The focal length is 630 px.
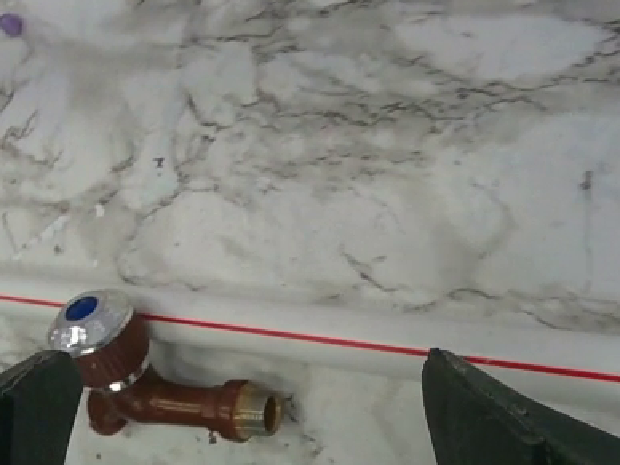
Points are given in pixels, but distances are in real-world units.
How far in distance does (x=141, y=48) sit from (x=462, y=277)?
19.9 centimetres

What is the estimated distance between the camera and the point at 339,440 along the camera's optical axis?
10.45 inches

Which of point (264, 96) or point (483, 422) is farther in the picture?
point (264, 96)

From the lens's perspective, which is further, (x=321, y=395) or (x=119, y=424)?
(x=119, y=424)

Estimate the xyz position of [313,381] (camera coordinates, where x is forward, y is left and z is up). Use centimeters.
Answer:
(27.2, -0.2, -6.5)

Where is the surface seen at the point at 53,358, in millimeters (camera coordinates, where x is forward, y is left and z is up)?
(134, 57, -28)

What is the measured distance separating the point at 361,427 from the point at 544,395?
8.0cm

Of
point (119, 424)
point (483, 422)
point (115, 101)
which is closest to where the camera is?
point (483, 422)

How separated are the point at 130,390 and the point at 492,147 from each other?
0.184m

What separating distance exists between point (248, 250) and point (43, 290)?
0.114 metres

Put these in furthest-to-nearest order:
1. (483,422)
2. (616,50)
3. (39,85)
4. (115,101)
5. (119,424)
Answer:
(39,85) → (115,101) → (119,424) → (616,50) → (483,422)

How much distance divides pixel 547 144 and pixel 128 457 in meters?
0.249

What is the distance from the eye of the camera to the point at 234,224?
0.294 metres

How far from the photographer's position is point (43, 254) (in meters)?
0.348

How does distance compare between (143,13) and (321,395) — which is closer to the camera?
(321,395)

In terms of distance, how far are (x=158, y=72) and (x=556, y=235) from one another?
0.203 m

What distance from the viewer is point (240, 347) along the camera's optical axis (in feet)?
0.871

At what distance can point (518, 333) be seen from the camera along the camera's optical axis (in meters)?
0.223

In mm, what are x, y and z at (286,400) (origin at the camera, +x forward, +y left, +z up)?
(277, 11, -76)

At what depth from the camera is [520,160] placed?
24.1cm

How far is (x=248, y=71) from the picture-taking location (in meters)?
0.295

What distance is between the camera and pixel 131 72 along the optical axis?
0.325m

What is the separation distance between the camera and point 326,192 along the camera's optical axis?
274mm
